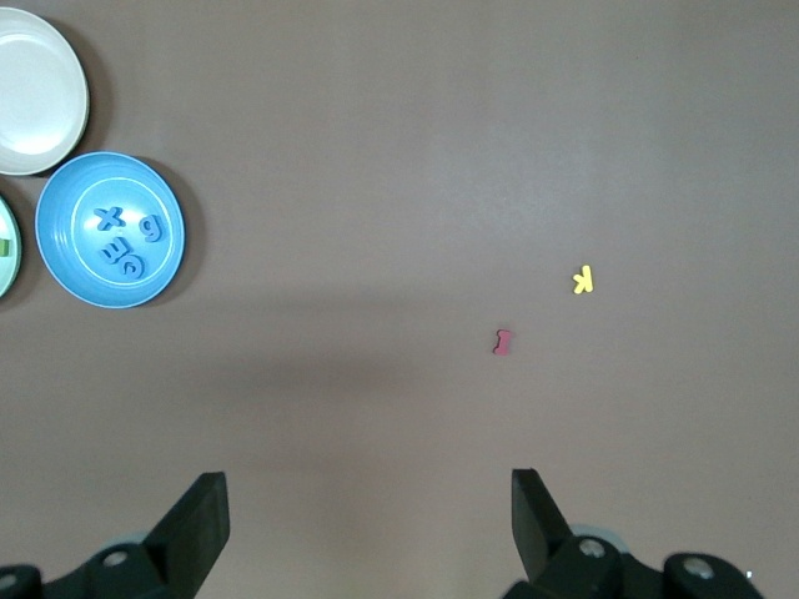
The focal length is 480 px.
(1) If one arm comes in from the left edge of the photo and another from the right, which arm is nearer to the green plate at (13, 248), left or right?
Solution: left
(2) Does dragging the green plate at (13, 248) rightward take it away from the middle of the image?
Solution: no
